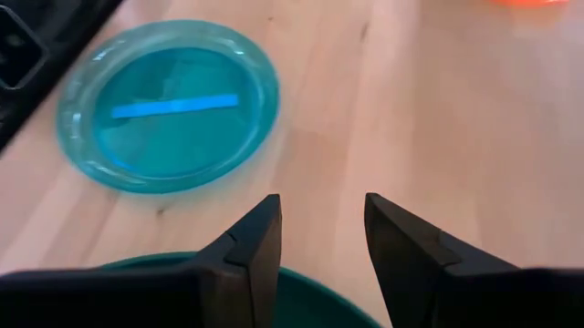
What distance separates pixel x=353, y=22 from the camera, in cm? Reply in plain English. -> Depth: 28.9 cm.
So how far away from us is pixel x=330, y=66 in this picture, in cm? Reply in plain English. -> The camera is 25.8 cm from pixel x=330, y=66.
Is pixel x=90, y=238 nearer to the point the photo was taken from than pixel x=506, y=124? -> yes
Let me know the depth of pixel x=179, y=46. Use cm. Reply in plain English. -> 25.8 cm or so.
